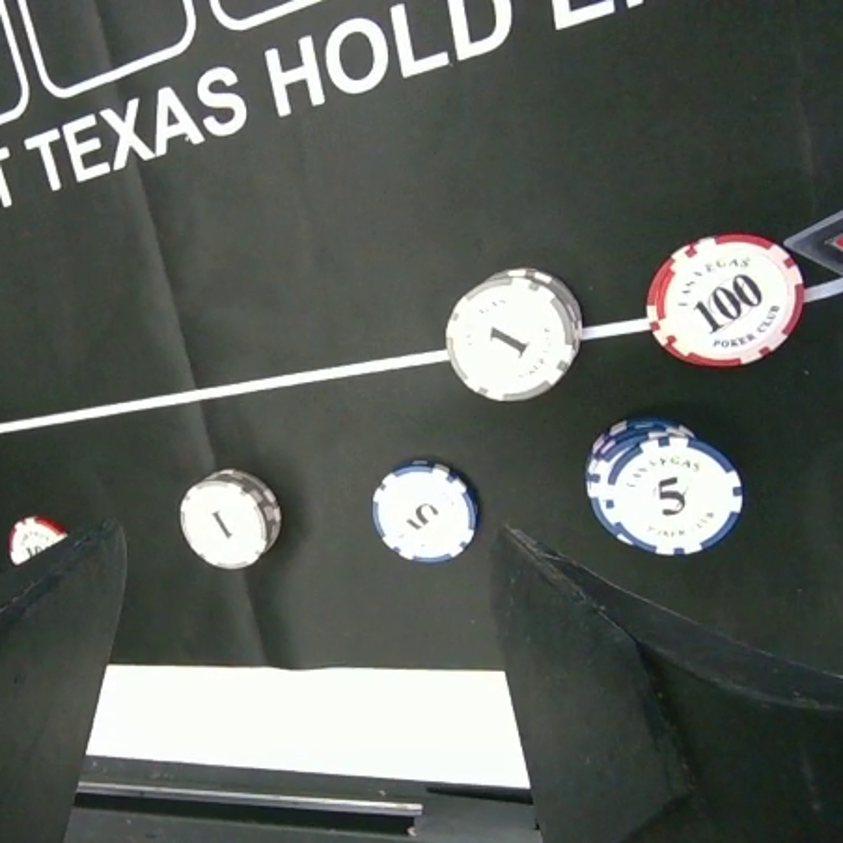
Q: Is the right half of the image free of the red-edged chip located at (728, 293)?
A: No
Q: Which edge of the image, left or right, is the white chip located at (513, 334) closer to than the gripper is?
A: Right
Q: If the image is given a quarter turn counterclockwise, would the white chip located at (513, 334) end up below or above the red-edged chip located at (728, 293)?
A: Below
